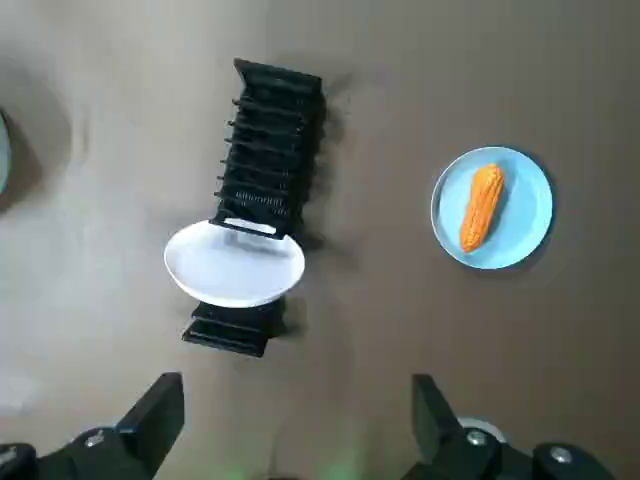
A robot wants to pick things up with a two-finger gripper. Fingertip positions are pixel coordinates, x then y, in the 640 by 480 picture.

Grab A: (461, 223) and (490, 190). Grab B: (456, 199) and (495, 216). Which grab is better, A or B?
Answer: B

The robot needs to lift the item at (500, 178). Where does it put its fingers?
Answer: [[455, 201], [496, 212]]

